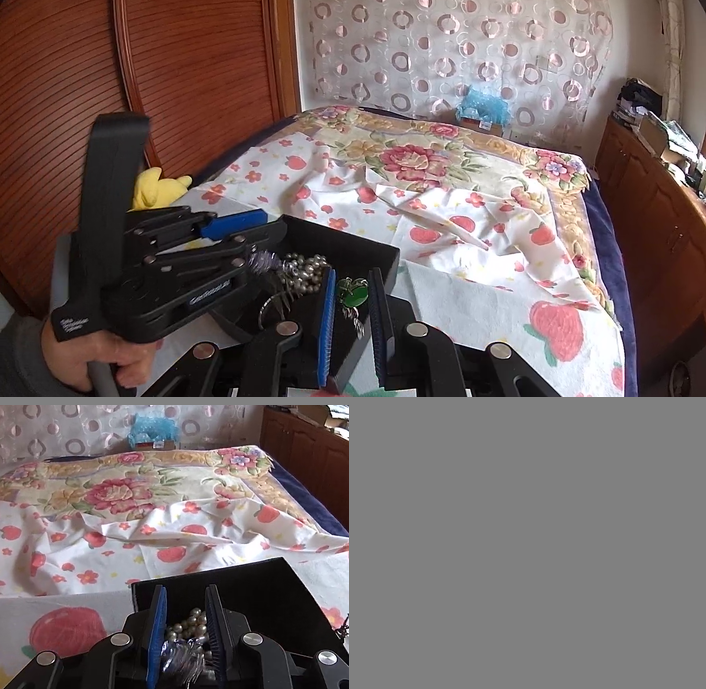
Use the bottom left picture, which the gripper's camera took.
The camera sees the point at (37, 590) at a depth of 51.1 cm.
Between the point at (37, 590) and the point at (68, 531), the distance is 27.2 cm.
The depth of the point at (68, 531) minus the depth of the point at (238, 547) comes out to 13.2 cm.
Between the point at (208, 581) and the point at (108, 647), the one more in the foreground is the point at (108, 647).
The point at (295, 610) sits 17.5 cm from the camera.
